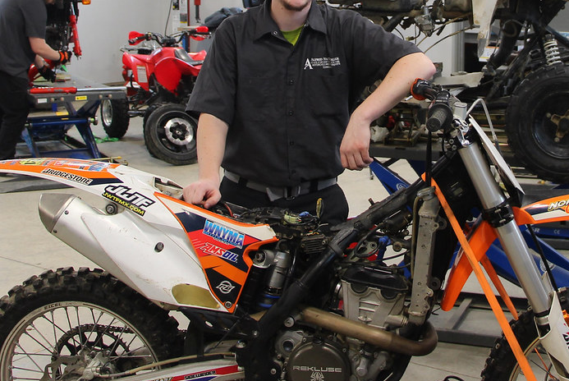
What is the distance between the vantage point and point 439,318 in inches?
154

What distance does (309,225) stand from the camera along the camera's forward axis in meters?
2.51

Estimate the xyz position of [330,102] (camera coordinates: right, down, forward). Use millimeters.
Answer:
(142, -274, 2690)

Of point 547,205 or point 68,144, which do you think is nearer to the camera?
point 547,205

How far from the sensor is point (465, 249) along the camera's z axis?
92.6 inches

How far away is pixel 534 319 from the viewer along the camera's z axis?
236 centimetres

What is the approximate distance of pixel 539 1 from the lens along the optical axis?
4.67 metres

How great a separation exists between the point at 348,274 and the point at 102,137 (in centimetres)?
678

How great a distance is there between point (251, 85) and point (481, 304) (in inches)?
76.1

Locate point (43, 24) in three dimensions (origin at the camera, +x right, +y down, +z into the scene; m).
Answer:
(-1.87, -1.29, 6.82)

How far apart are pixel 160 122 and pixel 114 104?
4.06ft

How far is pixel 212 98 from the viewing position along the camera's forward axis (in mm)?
2652

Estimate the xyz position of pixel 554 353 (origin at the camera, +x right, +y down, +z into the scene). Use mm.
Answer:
(727, 439, 2330)

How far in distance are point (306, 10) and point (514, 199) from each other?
2.77 feet

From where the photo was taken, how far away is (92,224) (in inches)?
100

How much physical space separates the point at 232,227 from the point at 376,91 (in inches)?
22.4

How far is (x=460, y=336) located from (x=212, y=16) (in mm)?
6518

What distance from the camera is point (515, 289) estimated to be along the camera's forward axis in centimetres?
441

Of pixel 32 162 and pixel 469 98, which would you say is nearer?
pixel 32 162

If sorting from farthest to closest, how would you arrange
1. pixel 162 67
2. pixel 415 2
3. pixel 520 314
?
1. pixel 162 67
2. pixel 415 2
3. pixel 520 314

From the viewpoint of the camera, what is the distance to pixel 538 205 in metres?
2.55

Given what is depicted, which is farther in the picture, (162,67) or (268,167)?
(162,67)

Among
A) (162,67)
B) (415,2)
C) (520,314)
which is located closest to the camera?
(520,314)
